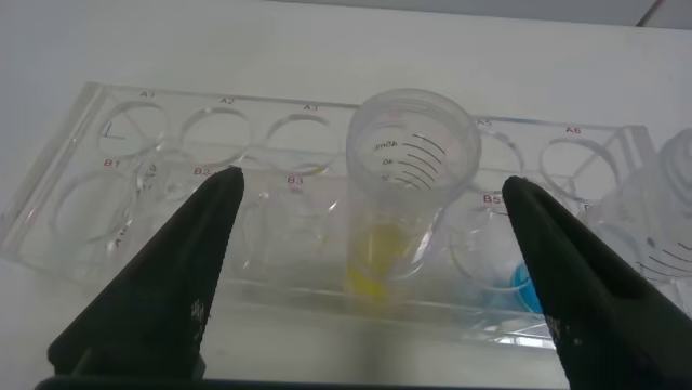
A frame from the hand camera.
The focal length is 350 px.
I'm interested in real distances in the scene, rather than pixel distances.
How far is it from the spot at pixel (162, 150) over to the spot at pixel (471, 327)? Tell me briefly.
Roughly 217 millimeters.
I want the depth gap: how far behind the spot at pixel (233, 295) is the spot at pixel (162, 150)? Tell me briefly.
Looks like 51 millimeters.
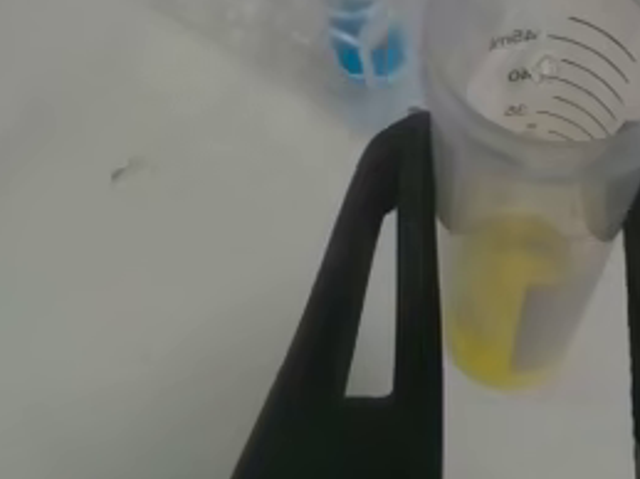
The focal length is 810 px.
How far is it from the spot at pixel (156, 448) over to the spot at pixel (206, 60)? Tell me briefly.
Roughly 191 millimeters.
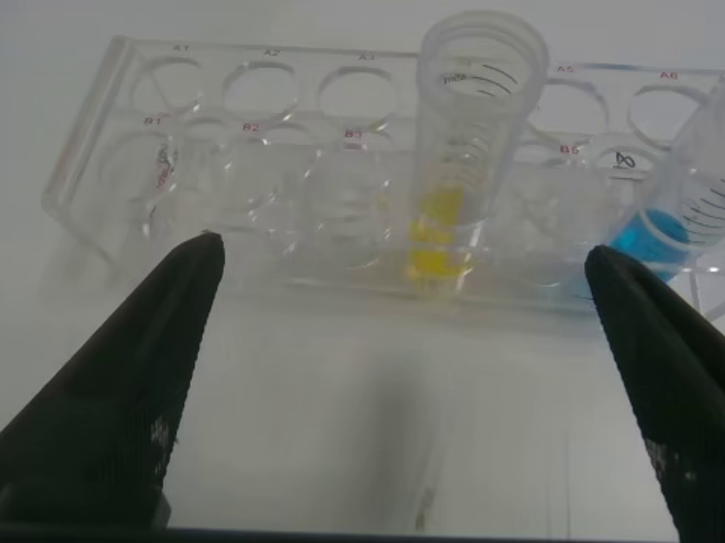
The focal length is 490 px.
How far is it from the spot at pixel (414, 305) over to the spot at pixel (703, 46)? Tell me briefly.
Roughly 230 millimeters.
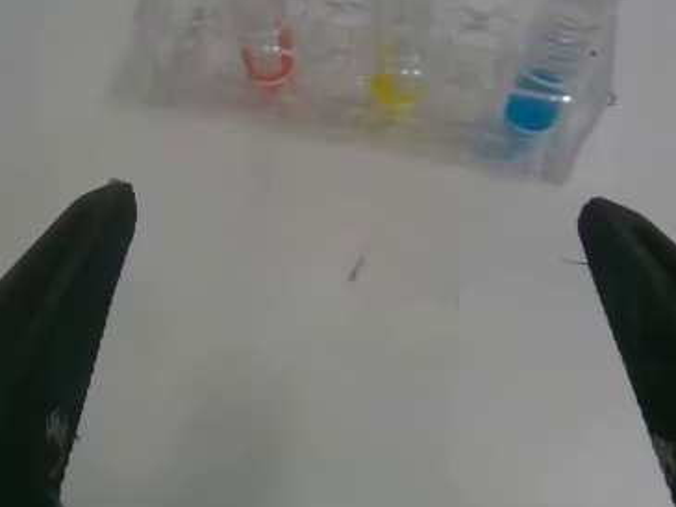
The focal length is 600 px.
How far is it from the spot at pixel (126, 147) over to the spot at pixel (615, 30)? Tell me briefly.
Roughly 317 millimeters.
